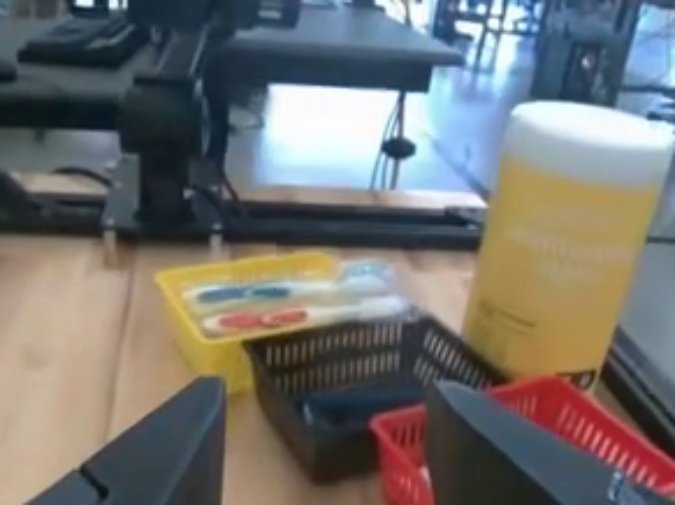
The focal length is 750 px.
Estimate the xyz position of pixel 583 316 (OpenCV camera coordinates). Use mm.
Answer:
(166, 44, 527)

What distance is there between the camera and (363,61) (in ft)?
3.628

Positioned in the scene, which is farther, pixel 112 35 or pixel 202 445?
pixel 112 35

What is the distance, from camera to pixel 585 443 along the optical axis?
0.496 m

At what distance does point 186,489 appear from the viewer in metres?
0.075

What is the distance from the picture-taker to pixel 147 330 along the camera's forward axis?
607mm

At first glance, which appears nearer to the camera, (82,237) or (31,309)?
(31,309)

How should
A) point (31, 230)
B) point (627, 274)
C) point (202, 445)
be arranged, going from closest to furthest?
point (202, 445) < point (627, 274) < point (31, 230)

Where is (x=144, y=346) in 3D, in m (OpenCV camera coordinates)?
(-0.154, 0.075, 0.585)

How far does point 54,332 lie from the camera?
1.921ft

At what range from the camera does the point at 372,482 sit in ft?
1.561

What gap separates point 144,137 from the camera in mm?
723

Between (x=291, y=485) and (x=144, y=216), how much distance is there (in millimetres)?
385

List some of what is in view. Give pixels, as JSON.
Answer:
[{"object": "black basket", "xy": [360, 401]}]

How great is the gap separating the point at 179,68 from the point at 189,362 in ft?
0.971

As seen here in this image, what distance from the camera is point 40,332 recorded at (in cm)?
58.3

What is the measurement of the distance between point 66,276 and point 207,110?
22.1 cm

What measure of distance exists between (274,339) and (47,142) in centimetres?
64.4
